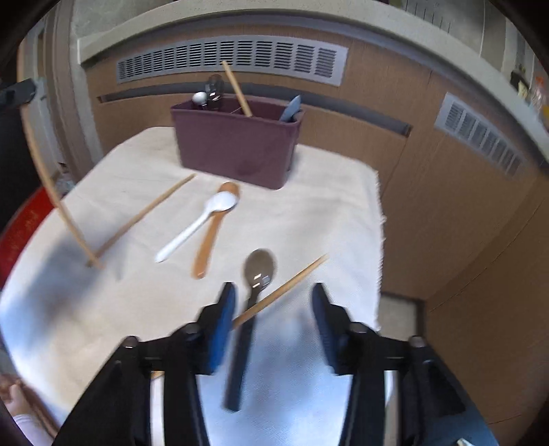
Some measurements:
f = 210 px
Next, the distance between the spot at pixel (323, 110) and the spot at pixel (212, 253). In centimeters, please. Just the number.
32

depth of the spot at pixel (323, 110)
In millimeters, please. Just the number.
337

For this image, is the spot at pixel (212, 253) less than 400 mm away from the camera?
Yes

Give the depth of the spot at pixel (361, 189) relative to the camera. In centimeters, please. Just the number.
31

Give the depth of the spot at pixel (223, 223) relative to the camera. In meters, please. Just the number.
0.25

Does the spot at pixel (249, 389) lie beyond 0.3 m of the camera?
No

